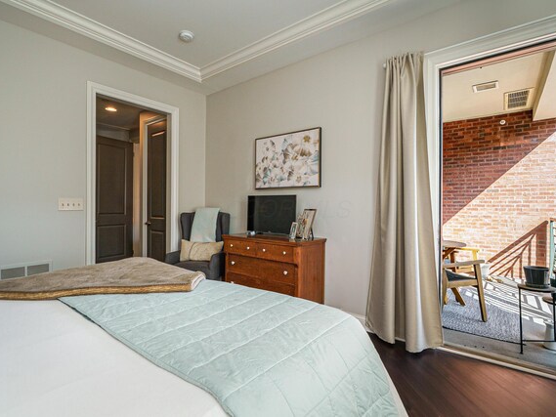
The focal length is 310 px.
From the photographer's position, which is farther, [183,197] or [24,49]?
[183,197]

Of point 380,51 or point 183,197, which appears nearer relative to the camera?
point 380,51

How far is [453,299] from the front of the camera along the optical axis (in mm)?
3672

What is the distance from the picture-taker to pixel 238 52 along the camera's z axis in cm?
322

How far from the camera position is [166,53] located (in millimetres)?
3305

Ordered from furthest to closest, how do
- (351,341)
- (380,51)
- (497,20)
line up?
(380,51) → (497,20) → (351,341)

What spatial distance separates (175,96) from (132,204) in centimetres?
214

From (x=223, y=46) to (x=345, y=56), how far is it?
4.08ft

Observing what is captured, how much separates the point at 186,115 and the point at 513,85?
4100mm

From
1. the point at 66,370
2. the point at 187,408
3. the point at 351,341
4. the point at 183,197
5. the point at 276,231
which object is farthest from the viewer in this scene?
the point at 183,197

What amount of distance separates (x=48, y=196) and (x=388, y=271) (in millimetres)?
3083

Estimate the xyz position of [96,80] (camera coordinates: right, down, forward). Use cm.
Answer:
(-185, -131, 319)

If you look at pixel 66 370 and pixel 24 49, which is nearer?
pixel 66 370

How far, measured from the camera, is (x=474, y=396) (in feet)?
5.74

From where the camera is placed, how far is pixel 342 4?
2.43 metres

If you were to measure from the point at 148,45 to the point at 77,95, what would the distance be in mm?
847

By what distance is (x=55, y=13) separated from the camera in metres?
2.56

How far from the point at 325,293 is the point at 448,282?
117 cm

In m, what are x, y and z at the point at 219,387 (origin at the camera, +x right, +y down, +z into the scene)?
(-0.14, 0.43, 0.74)

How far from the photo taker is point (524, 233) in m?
4.55

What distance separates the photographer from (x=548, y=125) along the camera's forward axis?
445cm

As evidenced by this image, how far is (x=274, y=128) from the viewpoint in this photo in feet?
11.2

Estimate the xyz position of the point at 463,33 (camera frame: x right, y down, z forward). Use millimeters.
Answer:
(1365, -1284, 2194)
